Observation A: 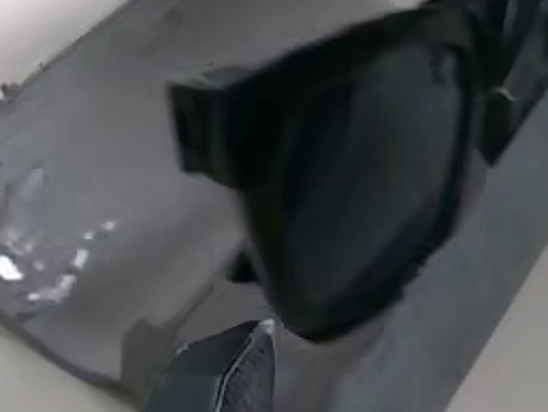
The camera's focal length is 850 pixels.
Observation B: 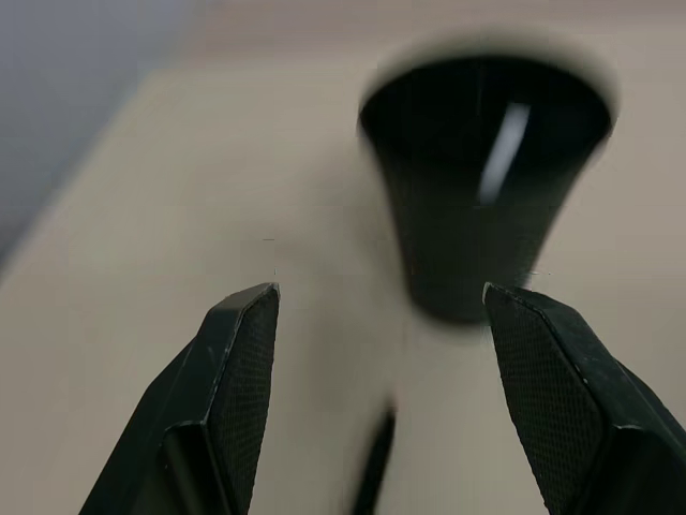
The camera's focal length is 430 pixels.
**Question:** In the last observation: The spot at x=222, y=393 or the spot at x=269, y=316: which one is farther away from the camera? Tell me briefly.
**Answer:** The more distant is the spot at x=269, y=316.

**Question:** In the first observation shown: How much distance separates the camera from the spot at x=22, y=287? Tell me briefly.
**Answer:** The spot at x=22, y=287 sits about 19.7 centimeters away.

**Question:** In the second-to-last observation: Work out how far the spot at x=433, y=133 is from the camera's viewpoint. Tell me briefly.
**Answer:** Depth: 14.9 centimeters.

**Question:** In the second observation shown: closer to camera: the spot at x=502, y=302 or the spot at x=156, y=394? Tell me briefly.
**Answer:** The closer one is the spot at x=156, y=394.

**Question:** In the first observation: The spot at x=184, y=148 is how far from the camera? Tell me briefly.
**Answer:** Roughly 11.8 centimeters from the viewpoint.

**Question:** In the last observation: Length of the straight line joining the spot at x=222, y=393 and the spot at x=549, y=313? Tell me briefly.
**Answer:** Roughly 5.8 centimeters in a straight line.

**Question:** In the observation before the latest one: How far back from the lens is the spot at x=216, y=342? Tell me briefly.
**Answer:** The depth is 9.6 centimeters.

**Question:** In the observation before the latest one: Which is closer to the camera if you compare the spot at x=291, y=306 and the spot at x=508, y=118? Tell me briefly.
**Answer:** The spot at x=291, y=306 is in front.

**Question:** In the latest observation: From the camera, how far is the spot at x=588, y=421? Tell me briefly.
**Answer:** Depth: 6.1 centimeters.

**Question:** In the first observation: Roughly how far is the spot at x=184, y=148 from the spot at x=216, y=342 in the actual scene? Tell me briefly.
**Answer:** About 3.2 centimeters.

